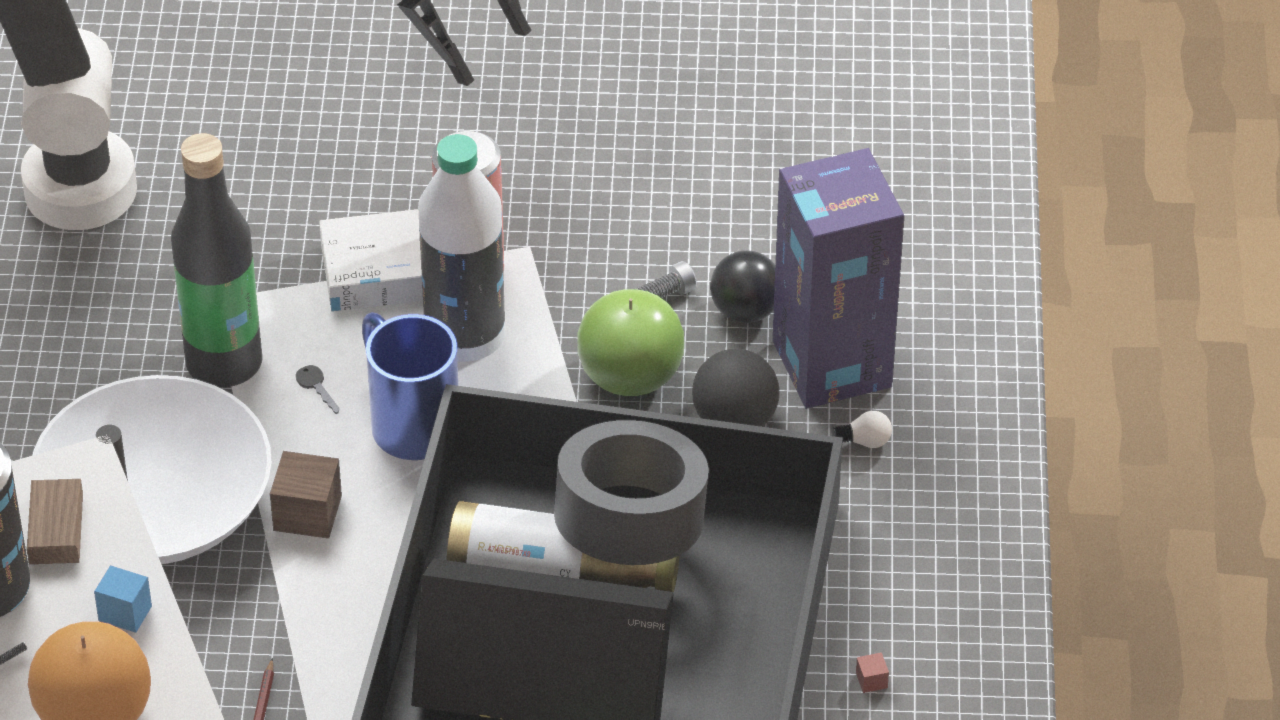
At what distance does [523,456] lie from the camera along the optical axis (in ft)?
10.351

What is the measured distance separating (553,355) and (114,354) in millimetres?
342

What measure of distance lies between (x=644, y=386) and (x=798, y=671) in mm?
324

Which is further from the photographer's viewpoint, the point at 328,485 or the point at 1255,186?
the point at 1255,186

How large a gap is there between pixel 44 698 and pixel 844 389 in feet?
2.726

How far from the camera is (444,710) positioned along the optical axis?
2977mm

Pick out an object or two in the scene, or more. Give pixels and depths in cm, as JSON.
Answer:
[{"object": "bowl", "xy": [176, 455], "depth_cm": 316.2}, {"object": "block", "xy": [305, 494], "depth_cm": 308.7}]

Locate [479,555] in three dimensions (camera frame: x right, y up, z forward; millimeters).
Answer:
(-117, -143, 3039)

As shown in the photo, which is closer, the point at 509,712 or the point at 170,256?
the point at 509,712

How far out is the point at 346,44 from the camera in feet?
11.406

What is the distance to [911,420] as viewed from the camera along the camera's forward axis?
3197 millimetres

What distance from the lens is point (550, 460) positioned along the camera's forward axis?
315.3 cm

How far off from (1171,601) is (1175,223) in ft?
1.732

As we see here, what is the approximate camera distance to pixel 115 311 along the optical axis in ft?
10.734

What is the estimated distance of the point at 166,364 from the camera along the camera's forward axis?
10.611ft

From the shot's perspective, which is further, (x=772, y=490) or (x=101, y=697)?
(x=772, y=490)

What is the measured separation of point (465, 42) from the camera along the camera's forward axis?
136.95 inches

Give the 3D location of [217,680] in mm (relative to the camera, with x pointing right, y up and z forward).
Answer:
(-307, -233, 3027)
